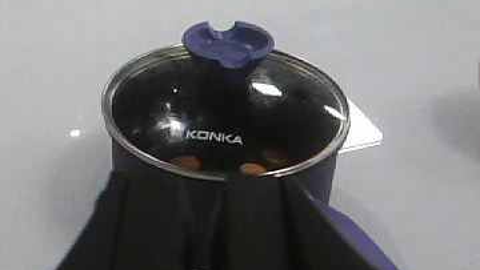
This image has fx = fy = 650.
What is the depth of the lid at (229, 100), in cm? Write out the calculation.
Physical span ≈ 16.8 cm
Edges: (103, 105), (344, 97)
Span in the image = √((344 - 103)² + (105 - 97)²) = 241 px
Distance from the camera = focal length · physical span / span in the image = 650 · 16.8 / 241 = 45.3 cm
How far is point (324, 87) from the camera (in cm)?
47.5
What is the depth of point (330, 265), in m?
0.083
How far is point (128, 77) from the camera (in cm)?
48.8
